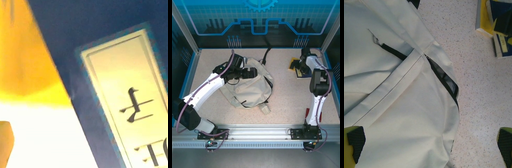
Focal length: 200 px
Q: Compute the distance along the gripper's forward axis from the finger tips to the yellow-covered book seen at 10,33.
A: 1.3 inches.
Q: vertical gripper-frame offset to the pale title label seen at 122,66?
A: 1.2 inches up.
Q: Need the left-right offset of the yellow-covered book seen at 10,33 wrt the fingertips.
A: 2.1 inches to the left.
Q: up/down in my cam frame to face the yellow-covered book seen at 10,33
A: Up.
